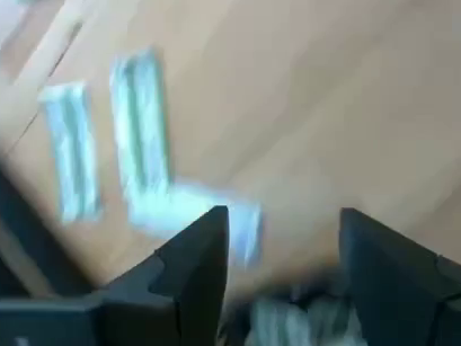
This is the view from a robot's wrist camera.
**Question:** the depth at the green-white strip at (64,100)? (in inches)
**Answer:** 10.0 in

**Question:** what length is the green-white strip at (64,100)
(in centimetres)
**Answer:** 9.5 cm

